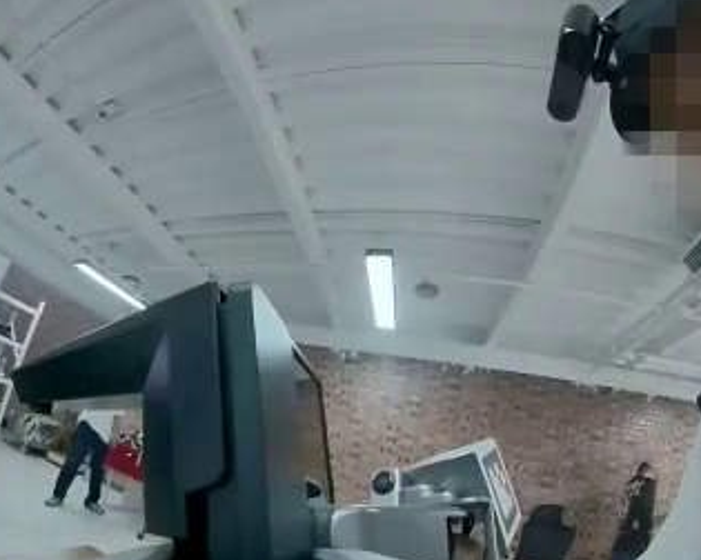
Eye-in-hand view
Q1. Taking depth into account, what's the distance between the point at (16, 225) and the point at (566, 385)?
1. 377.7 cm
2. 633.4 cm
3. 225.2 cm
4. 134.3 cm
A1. 2

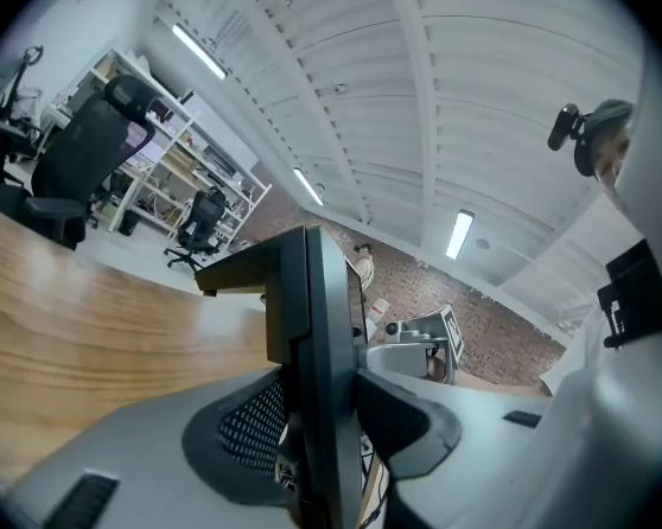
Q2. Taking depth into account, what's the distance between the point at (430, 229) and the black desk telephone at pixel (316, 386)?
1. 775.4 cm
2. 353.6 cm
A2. 2

